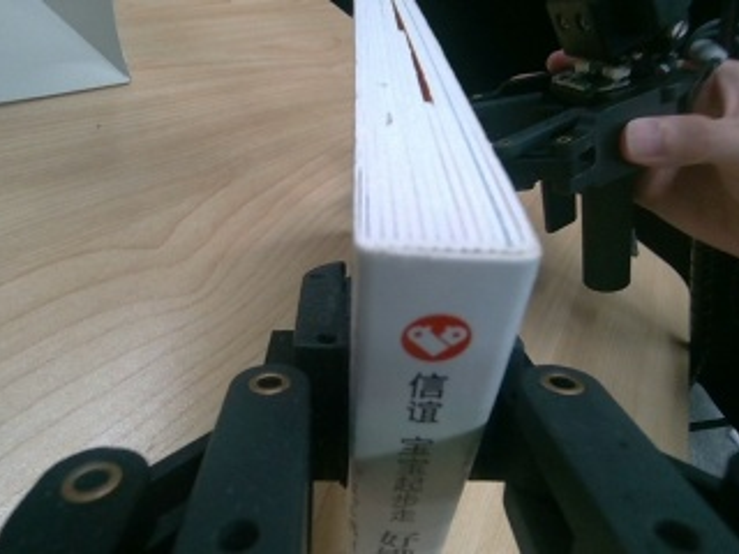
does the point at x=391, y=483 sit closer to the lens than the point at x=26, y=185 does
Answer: yes
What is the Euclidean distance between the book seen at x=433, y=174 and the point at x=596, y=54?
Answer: about 8.0 in
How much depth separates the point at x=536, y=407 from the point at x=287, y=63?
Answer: about 11.0 in
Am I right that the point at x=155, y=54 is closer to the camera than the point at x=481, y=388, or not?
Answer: no
